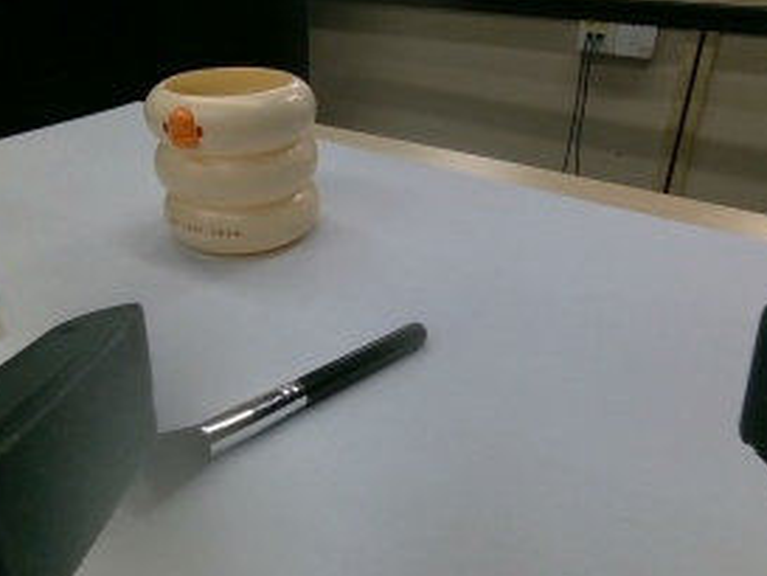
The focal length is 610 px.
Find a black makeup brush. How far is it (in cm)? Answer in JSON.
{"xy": [290, 400], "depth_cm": 25.8}
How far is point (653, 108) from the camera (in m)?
1.415
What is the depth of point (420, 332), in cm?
29.9
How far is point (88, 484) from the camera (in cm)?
6.9
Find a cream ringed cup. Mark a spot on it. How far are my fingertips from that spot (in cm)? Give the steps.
Where the fingertips would meet: pixel (441, 318), depth ≈ 11.2 cm
Cream ringed cup: pixel (234, 167), depth ≈ 35.2 cm
Forward = object depth − fingertip depth = 35.2 − 11.2 = 24.0 cm
Right of the fingertips ≈ -10.0 cm
Down from the fingertips ≈ -7.3 cm
Total distance = √(forward² + right² + down²) = √(24.0² + (-10.0)² + (-7.3)²) = 27.0 cm
